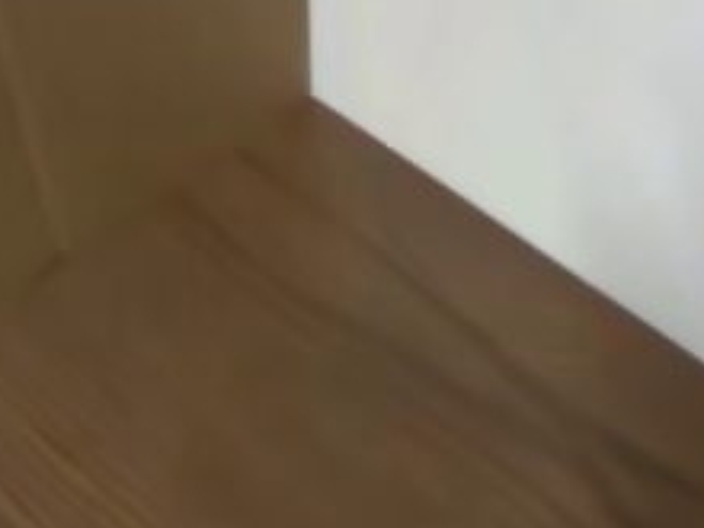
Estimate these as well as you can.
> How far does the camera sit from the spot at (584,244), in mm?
668 mm
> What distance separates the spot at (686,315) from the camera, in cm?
63.1 cm
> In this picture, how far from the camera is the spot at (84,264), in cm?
69.1 cm
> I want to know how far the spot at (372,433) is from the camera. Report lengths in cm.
60.7 cm
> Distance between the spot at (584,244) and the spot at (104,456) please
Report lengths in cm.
32.4 cm
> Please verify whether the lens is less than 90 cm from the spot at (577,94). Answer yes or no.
yes
